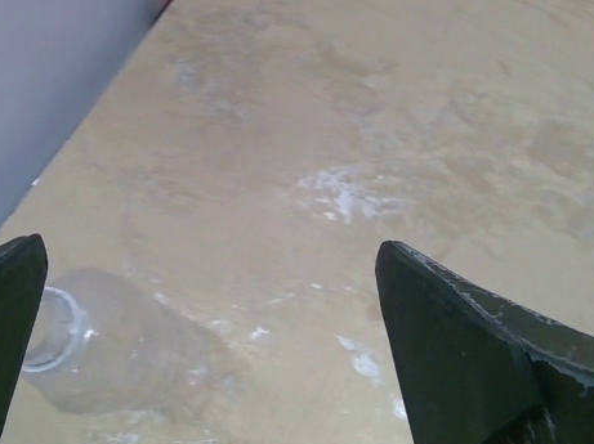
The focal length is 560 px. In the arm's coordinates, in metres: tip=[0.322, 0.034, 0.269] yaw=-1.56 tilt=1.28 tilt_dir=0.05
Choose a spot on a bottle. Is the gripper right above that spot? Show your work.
Bottle: pixel (123, 357)
Going straight down, the gripper lands at: (268, 351)
Gap right in the image ≈ -0.054 m
Gap up in the image ≈ -0.017 m
Image right, in the arm's axes = (cos(yaw), sin(yaw)) = (cos(-1.56), sin(-1.56)) = (0.011, -1.000)
Image up, in the arm's axes = (-sin(yaw), cos(yaw)) = (1.000, 0.011)
Move = gap right * image right + gap up * image up = -0.054 * (0.011, -1.000) + (-0.017) * (1.000, 0.011) = (-0.018, 0.054) m
Goal = tip + move = (0.322, 0.034) + (-0.018, 0.054) = (0.304, 0.088) m
Distance to move = sqrt((-0.018)^2 + 0.054^2) = 0.057 m
Lined up (within 0.02 m)? 0.057 >= 0.02, so no
